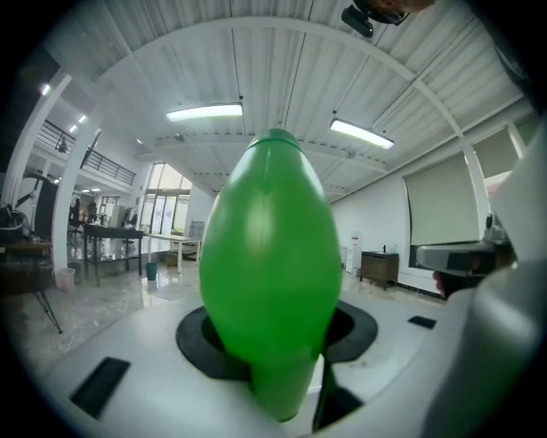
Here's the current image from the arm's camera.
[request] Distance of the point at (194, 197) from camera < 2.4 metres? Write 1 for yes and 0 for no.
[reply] 0
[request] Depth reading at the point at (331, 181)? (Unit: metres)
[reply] 4.15 metres
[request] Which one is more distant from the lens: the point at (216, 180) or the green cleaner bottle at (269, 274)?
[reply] the point at (216, 180)
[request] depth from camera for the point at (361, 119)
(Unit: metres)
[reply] 1.61 metres
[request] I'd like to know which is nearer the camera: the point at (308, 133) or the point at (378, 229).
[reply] the point at (308, 133)
